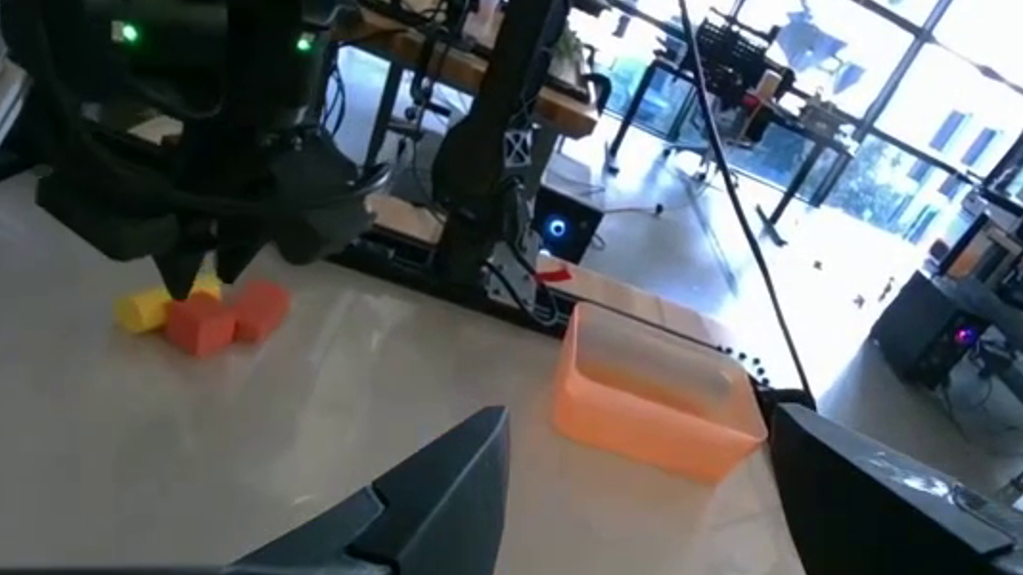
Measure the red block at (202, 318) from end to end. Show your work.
Actual size ≈ 4.1 cm
Endpoints: (186, 351), (213, 298)
Apparent size = √((213 − 186)² + (351 − 298)²) = 59 px
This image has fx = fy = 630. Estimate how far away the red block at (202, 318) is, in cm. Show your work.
Depth = focal length × actual size / apparent size = 630 × 4.1 / 59 = 43.8 cm
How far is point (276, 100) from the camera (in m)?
0.33
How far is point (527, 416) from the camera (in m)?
0.53
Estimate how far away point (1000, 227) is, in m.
3.39
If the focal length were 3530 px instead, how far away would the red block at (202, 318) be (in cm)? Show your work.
Depth = focal length × actual size / apparent size = 3530 × 4.1 / 59 = 245.3 cm
